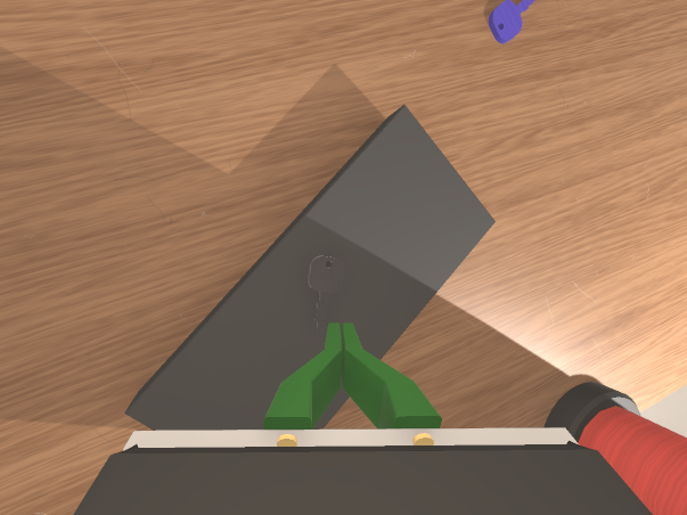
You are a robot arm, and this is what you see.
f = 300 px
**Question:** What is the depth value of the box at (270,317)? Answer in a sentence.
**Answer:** That's 0.158 meters.

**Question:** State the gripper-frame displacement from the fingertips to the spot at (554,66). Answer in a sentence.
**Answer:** Head 0.158 meters right, 0.118 meters up and 0.152 meters forward.

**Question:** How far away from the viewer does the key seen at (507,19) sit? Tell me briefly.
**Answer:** Around 0.193 meters.

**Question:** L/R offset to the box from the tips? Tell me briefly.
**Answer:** Roughly 0.034 meters left.

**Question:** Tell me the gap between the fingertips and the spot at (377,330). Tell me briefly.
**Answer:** 0.057 meters in a straight line.

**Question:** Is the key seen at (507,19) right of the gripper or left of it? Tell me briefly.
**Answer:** Looks like right.

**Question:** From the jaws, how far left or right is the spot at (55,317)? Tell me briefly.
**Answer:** Looks like 0.142 meters left.

